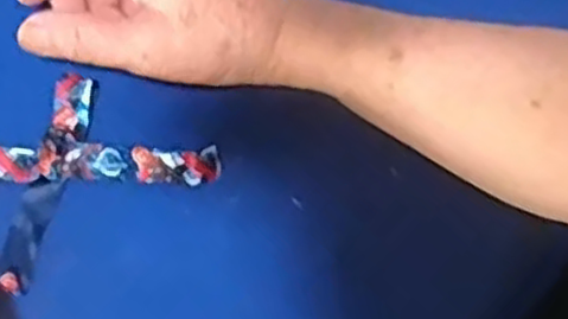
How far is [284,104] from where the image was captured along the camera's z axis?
454 millimetres

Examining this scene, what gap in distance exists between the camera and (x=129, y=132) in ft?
1.49

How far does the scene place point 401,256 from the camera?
1.504 feet

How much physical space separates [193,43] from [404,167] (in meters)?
0.13

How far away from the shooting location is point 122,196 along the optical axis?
1.460 ft

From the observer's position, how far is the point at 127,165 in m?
0.45

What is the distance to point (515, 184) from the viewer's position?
420 mm

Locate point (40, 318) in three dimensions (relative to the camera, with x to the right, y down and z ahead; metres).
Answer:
(-0.124, 0.081, 0.424)

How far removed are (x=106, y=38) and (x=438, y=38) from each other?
0.16m

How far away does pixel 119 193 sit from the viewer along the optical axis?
445 mm

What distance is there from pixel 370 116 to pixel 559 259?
0.13 m

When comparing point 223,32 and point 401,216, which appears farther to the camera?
point 401,216

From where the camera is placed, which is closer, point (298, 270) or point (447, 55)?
point (447, 55)

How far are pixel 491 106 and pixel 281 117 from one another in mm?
115

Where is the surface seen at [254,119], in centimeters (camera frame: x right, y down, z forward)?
(-1.6, -2.2, 45.6)

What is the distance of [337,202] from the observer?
457 mm

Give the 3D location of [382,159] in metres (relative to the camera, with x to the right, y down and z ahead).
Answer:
(0.054, 0.000, 0.453)

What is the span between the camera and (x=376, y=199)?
1.493 feet

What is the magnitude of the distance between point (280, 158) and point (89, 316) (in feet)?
0.43

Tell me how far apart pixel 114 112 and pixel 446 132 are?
0.586ft

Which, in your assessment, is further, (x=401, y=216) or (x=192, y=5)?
(x=401, y=216)
